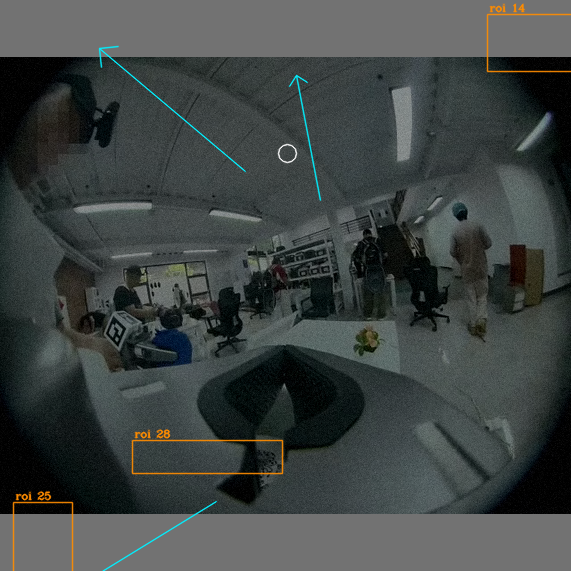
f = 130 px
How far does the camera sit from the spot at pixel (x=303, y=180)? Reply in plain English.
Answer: It's about 2.30 m away.
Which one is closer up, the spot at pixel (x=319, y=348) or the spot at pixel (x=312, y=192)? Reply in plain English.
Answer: The spot at pixel (x=319, y=348), it seems.
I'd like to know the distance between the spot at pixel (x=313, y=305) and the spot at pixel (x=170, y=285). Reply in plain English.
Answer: It's about 5.75 m.
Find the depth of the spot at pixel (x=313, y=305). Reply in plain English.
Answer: It's 2.60 m away.
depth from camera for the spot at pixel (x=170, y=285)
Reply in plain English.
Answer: It's 4.66 m away.
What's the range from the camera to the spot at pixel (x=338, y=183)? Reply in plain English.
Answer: Depth: 2.48 m.
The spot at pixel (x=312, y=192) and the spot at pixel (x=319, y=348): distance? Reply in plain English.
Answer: They're about 3.22 m apart.
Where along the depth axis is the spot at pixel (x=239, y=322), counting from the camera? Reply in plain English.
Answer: Its depth is about 2.31 m.
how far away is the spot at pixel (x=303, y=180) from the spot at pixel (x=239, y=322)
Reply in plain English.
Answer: Approximately 2.98 m.
